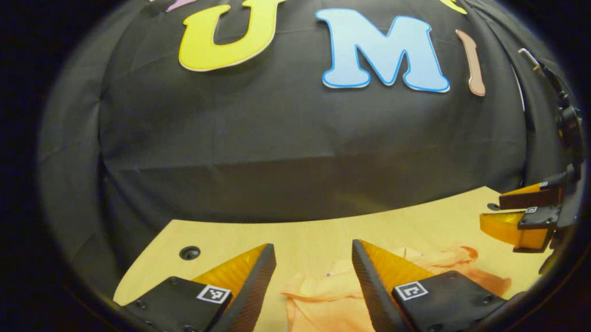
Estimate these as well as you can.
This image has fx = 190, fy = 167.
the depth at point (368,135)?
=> 17.0 inches
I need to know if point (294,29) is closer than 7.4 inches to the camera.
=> no
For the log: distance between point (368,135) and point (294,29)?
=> 16.1 inches
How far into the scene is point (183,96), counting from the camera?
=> 17.3 inches
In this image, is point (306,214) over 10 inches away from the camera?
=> yes
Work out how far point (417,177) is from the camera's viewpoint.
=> 17.5 inches
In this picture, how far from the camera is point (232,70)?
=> 16.6 inches
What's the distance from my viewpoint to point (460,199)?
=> 16.5 inches
